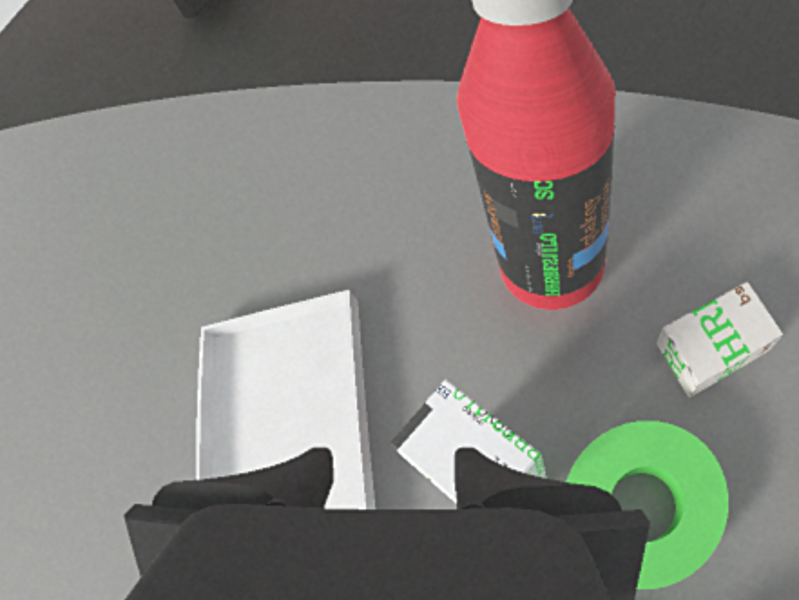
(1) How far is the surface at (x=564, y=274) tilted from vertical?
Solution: Approximately 0°.
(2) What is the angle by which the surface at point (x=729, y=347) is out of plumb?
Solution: Approximately 90°.
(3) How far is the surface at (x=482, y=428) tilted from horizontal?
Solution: Approximately 0°.
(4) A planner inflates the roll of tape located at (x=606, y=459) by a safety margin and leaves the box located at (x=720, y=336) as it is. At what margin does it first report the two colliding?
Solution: Approximately 0.8 inches.
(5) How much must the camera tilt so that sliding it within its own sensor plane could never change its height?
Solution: Approximately 32°.
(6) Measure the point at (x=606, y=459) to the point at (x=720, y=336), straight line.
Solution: Approximately 3.0 inches.
